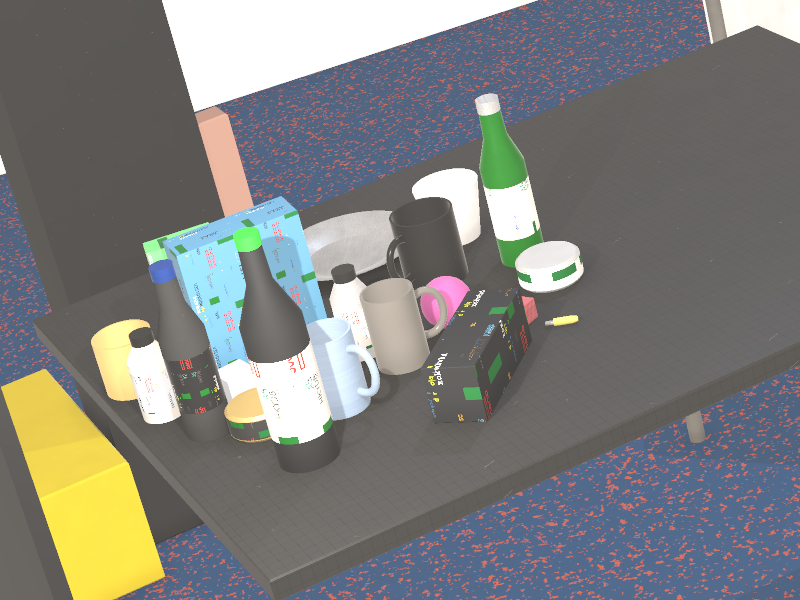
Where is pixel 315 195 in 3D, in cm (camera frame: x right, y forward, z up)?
(-19.3, 606.6, 23.9)

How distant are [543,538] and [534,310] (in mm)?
1251

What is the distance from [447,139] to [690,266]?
2836 millimetres

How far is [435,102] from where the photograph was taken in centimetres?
639.8

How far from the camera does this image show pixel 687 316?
3.254 m

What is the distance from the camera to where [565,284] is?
11.135 ft

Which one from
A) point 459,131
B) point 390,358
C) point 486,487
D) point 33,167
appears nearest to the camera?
point 486,487

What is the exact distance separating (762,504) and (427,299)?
1300 millimetres

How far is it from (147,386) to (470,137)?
293.0cm

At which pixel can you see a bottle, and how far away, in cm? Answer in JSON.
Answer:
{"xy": [151, 378], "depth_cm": 329.9}

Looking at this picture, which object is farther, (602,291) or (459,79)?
(459,79)

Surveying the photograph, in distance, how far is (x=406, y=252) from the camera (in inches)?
136.40

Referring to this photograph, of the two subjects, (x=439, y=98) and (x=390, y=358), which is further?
(x=439, y=98)

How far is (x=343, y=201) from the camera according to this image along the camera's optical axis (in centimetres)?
381.2

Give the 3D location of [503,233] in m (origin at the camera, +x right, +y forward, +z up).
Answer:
(0.135, 3.469, 0.087)

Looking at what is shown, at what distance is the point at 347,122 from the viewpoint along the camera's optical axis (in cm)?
641.6

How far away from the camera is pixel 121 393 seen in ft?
11.169

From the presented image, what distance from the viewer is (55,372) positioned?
5556 mm
